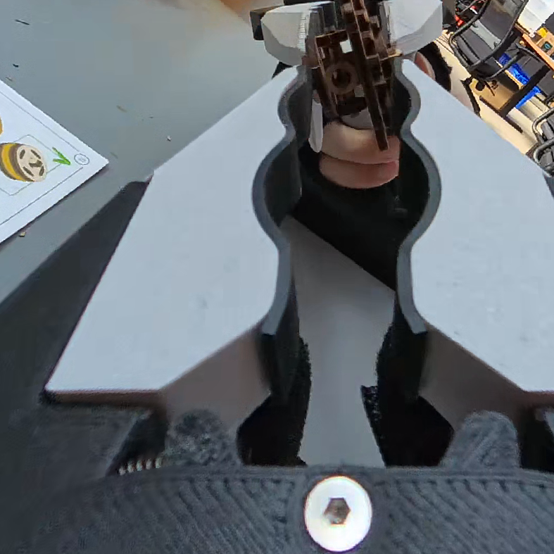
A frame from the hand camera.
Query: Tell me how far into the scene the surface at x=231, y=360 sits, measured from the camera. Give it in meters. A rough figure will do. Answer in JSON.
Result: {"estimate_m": 0.07}
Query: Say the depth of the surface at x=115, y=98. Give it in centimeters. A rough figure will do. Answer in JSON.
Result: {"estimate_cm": 30}
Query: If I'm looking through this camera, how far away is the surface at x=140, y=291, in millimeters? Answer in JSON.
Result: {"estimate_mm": 82}
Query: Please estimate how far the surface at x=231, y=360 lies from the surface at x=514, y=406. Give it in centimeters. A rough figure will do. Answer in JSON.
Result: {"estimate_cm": 3}
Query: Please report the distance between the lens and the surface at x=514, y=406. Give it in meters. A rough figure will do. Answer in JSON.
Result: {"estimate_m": 0.07}
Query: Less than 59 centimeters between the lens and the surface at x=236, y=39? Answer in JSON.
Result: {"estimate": true}
